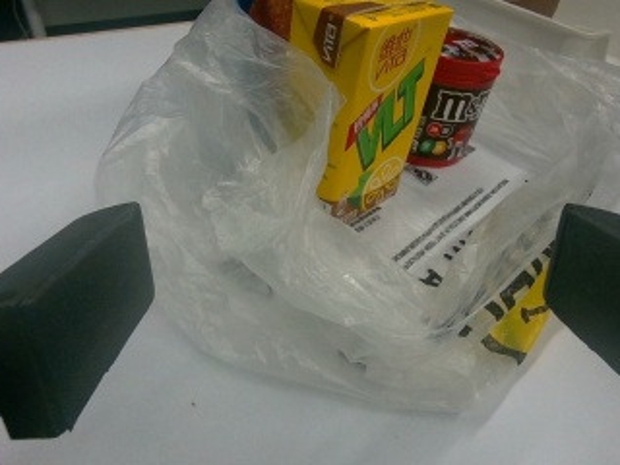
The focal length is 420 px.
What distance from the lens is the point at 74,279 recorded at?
64mm

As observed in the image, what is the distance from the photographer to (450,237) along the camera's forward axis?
0.236 meters

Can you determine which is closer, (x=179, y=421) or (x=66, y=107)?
(x=179, y=421)

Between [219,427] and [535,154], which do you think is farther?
[535,154]

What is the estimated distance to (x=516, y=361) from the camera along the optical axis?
173 mm

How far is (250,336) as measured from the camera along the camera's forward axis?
0.561ft

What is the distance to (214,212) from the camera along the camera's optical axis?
0.136 m

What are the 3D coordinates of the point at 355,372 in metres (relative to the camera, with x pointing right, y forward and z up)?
(0.018, 0.166, -0.056)

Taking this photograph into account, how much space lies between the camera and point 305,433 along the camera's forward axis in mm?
150

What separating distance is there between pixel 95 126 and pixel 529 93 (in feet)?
1.014

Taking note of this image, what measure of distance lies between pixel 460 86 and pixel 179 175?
0.551ft

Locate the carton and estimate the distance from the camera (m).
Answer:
[374, 95], 0.183 m

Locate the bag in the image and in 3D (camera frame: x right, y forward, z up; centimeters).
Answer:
[297, 270], at (-0.4, 13.6, -1.2)

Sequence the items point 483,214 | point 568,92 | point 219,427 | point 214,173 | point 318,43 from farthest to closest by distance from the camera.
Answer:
point 568,92
point 483,214
point 214,173
point 318,43
point 219,427

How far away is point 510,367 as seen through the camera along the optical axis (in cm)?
17.3

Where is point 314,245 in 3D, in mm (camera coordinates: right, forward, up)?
(2, 153, -5)

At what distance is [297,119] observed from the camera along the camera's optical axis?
17.6 cm

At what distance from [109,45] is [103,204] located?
0.857 ft

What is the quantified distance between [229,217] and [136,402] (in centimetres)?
7.7
